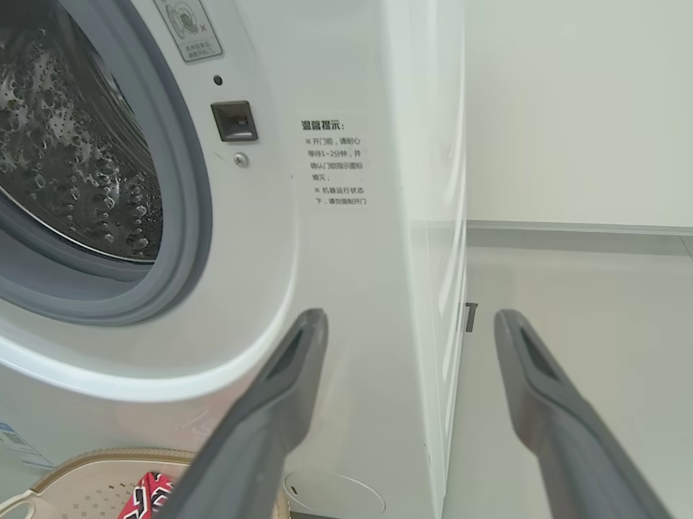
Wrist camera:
Which side border of the image, right or left, has less space between it and the basket at (74, 500)? left
Which half of the picture (left or right) would you mask so that the washing machine at (152, 145) stays visible? right
Which side of the image centre has room free of the washing machine at (152, 145), right or left? right
